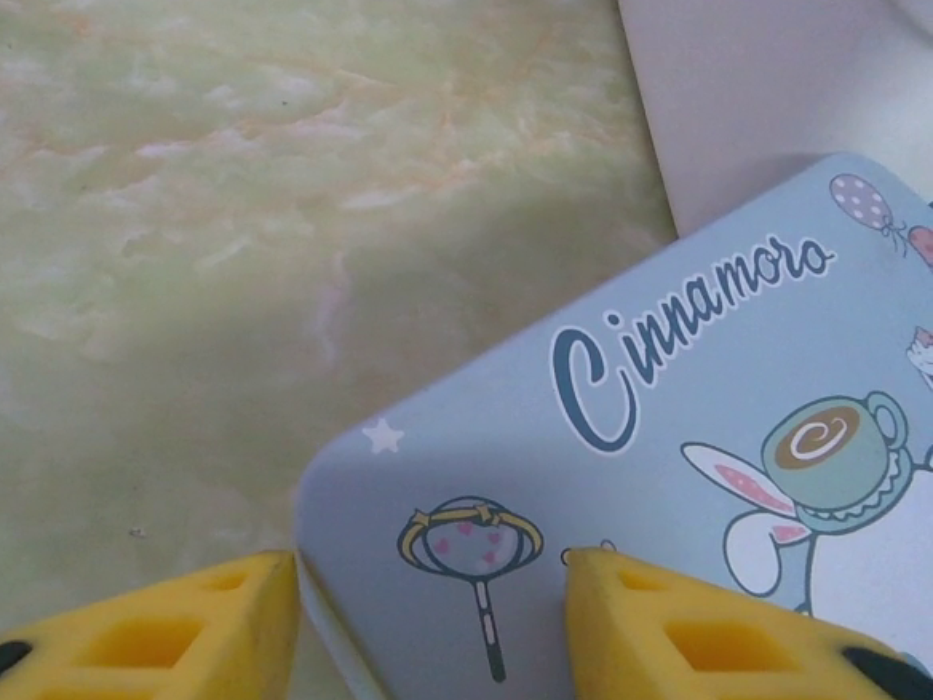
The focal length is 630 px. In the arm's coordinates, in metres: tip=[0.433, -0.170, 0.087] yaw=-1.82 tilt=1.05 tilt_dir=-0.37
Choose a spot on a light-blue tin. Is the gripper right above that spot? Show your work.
Light-blue tin: at (678, 445)
Spot straight below the gripper: (428, 542)
Error right in the image ≈ 0.044 m
Error up in the image ≈ 0.018 m
Image right, in the arm's axes = (cos(yaw), sin(yaw)) = (cos(-1.82), sin(-1.82)) = (-0.247, -0.969)
Image up, in the arm's axes = (-sin(yaw), cos(yaw)) = (0.969, -0.247)
Move = error right × image right + error up × image up = 0.044 × (-0.247, -0.969) + 0.018 × (0.969, -0.247) = (0.007, -0.047) m
Target = tip + move = (0.433, -0.170) + (0.007, -0.047) = (0.440, -0.217) m
Distance to move = √(0.007² + (-0.047)²) = 0.048 m
Lined up (within 0.02 m)? 0.048 ≥ 0.02, so no
